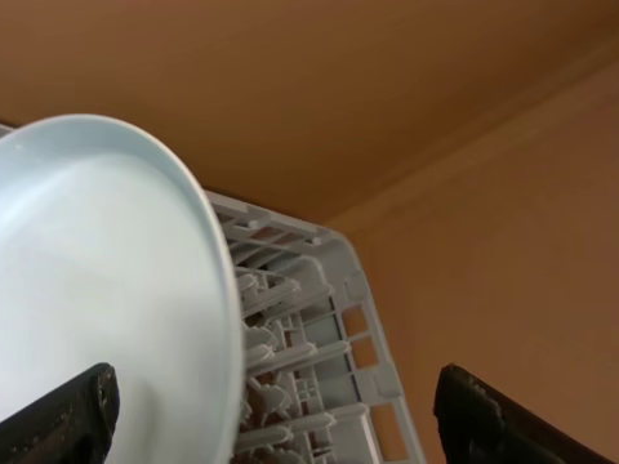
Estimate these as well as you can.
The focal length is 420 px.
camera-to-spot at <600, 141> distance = 42.5 centimetres
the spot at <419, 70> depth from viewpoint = 34.7 centimetres
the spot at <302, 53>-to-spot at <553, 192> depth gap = 16.0 centimetres
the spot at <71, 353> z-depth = 14.4 centimetres
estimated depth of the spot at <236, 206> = 31.9 centimetres
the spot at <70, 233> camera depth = 15.6 centimetres
